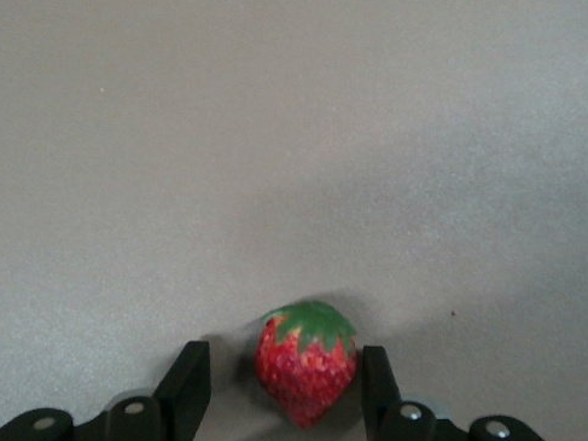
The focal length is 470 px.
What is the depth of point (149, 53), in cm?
17.2
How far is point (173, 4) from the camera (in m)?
0.176
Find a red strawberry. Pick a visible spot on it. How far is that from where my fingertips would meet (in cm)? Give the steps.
Where the fingertips would meet: pixel (285, 386), depth ~ 16.4 cm
Red strawberry: pixel (307, 352), depth ~ 13.7 cm
Forward = object depth - fingertip depth = 13.7 - 16.4 = -2.7 cm
Right of the fingertips ~ 0.8 cm
Down from the fingertips ~ -2.1 cm
Distance = sqrt(forward**2 + right**2 + down**2) = sqrt((-2.7)**2 + 0.8**2 + (-2.1)**2) = 3.5 cm
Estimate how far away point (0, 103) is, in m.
0.167
